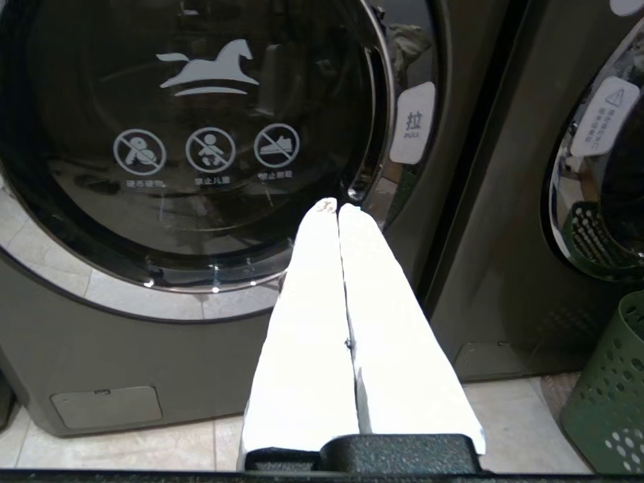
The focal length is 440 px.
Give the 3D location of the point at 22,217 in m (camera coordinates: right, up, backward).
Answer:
(-0.326, 0.027, -0.458)

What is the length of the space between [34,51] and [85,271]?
9.79 inches

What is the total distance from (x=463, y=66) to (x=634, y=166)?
0.313 meters

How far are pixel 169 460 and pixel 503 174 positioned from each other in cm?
72.1

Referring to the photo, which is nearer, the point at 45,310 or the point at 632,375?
the point at 45,310

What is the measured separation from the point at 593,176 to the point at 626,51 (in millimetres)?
163

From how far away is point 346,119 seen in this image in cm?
51.0

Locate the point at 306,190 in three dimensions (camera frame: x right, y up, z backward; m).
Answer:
(-0.020, 0.065, -0.556)

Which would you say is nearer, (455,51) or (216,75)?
(216,75)

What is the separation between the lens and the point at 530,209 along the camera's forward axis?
0.650 metres

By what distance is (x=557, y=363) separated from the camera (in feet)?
3.106

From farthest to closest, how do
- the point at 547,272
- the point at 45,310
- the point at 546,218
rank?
the point at 547,272, the point at 546,218, the point at 45,310

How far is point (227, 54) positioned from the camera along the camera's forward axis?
43.0 cm

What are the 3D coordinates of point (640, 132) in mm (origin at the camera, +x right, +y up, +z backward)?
(415, 142, -594)

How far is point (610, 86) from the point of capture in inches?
21.09

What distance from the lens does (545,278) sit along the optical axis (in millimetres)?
753

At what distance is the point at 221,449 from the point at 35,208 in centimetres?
54.1

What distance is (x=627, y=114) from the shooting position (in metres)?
0.560

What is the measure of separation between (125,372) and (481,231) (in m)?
0.589

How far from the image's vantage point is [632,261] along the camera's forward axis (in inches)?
28.75

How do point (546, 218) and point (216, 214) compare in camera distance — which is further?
point (546, 218)

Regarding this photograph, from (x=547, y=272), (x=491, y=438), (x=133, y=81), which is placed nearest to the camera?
(x=133, y=81)

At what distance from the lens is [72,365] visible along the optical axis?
630 millimetres
